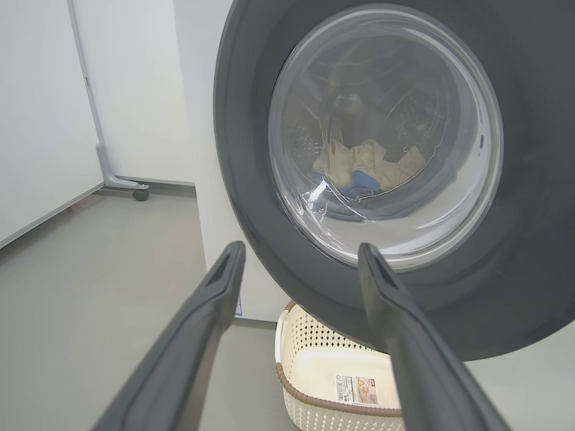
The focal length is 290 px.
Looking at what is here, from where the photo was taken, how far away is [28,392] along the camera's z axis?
572 mm

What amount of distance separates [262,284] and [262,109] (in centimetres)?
36.9

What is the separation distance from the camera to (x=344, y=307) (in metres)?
0.401

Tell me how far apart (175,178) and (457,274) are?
3.741 feet

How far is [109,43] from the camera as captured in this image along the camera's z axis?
38.72 inches

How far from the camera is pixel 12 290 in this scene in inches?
31.98

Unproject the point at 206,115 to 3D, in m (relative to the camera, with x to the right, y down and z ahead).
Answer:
(-0.133, -0.164, 0.477)

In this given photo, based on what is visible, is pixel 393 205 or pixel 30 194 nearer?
pixel 393 205

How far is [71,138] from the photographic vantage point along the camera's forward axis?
105.5 cm

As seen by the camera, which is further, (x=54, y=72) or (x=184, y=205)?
(x=184, y=205)

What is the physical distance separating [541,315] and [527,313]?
1.0cm

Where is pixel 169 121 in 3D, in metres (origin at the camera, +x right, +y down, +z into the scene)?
(-0.441, -0.350, 1.092)

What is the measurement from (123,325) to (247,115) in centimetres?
60.1

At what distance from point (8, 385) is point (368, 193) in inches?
32.37

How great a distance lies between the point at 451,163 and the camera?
1.536 ft

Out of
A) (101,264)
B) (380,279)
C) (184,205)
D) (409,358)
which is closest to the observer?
(409,358)

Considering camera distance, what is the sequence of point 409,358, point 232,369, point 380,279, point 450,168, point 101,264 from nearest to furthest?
1. point 409,358
2. point 380,279
3. point 450,168
4. point 232,369
5. point 101,264

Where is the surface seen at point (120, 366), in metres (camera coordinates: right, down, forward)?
(-0.351, 0.319, 0.625)

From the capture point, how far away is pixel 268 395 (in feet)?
1.883

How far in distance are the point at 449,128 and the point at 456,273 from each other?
0.269 metres

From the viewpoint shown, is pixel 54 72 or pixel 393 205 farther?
pixel 54 72

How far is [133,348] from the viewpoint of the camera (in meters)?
0.661

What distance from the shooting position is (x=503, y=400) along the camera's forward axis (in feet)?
1.788
